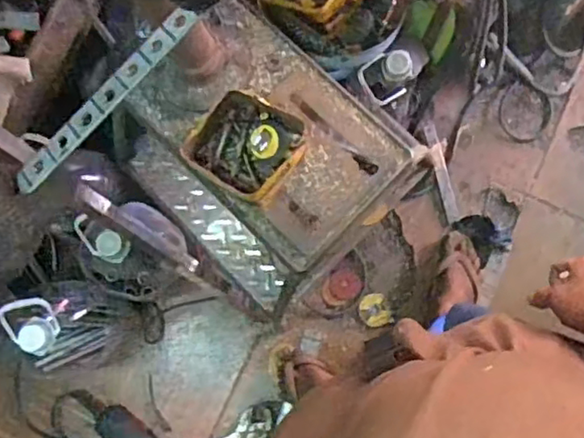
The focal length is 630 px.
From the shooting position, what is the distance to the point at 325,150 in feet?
2.748

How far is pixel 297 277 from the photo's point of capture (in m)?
0.864

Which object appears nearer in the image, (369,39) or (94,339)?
(369,39)

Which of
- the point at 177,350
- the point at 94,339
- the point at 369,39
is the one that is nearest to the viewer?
the point at 369,39

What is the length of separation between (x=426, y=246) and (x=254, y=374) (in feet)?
1.421

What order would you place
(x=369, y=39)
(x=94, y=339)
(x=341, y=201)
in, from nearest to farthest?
(x=341, y=201)
(x=369, y=39)
(x=94, y=339)

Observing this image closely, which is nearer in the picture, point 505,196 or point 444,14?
point 444,14

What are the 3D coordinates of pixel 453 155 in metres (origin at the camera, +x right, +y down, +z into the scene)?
(0.344, -0.135, 1.314)

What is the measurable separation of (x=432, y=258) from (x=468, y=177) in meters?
0.188

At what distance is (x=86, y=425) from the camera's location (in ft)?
4.058

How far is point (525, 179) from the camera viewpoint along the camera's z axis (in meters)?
1.315

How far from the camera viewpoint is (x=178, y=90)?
34.36 inches

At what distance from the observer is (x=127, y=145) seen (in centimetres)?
108.0

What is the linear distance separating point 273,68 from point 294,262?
27.2 cm

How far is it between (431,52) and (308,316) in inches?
22.23

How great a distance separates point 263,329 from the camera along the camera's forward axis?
128.7 cm

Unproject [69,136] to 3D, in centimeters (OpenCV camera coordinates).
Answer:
(-14.3, -5.4, 41.1)

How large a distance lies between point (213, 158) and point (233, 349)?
0.572 m

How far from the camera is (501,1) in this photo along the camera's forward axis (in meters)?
1.010

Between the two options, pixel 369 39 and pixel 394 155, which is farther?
pixel 369 39

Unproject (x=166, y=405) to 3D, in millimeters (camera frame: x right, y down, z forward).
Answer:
(-244, 361, 1277)

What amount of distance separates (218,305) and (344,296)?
25.6cm

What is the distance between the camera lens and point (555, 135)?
52.01 inches
